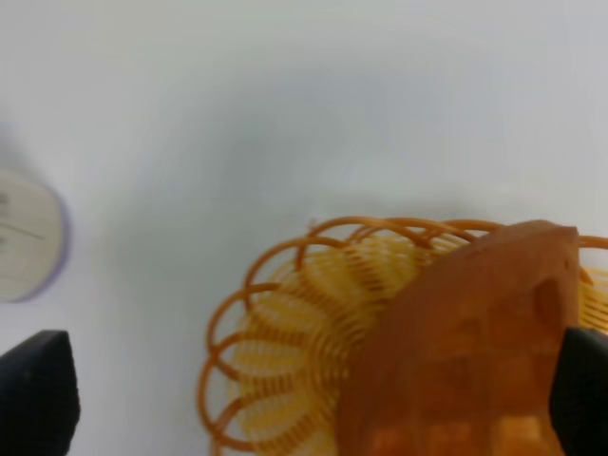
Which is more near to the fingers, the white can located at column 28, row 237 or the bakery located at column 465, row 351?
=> Pretty sure it's the bakery.
